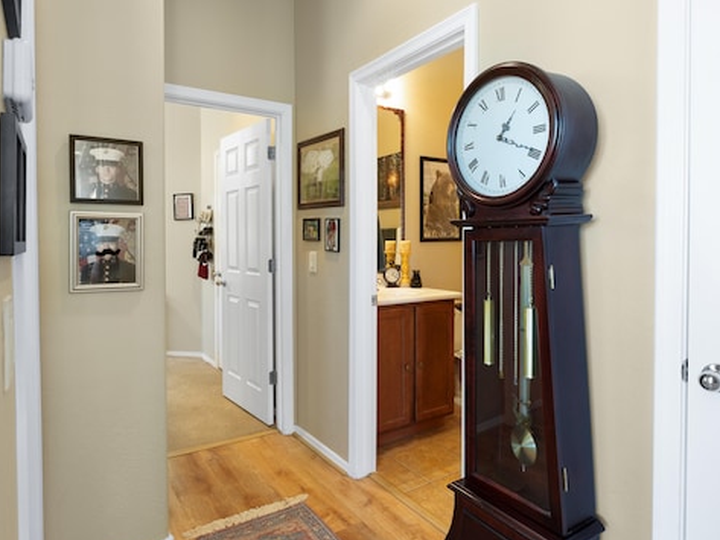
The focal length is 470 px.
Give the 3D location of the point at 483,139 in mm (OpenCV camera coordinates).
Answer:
(411, -440, 1550)

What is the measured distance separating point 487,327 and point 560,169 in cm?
55

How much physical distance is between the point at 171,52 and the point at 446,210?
8.07ft

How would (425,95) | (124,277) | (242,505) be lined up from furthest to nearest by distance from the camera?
(425,95) > (242,505) > (124,277)

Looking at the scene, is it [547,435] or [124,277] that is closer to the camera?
[547,435]

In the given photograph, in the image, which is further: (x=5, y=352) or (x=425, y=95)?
(x=425, y=95)

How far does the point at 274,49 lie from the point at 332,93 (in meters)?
0.64

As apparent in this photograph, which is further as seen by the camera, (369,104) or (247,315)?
(247,315)

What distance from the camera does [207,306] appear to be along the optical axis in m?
5.32

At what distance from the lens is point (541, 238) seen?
136 cm

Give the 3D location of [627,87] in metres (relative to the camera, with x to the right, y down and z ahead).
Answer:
(0.78, -0.54, 1.36)

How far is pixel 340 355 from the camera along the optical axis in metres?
2.80

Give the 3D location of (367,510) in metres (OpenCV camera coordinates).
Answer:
(0.04, 1.21, 2.42)

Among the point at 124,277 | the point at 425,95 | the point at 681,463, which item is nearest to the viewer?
the point at 681,463

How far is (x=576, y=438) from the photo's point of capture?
4.72 ft

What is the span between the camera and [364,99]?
259 cm

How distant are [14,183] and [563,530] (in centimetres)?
156

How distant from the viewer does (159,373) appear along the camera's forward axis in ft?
6.87

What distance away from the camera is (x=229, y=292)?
386 centimetres

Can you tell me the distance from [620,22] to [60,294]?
7.32 feet

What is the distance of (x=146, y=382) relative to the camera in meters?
2.07

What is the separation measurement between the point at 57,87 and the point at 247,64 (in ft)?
4.46

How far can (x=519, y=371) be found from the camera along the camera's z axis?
150 cm
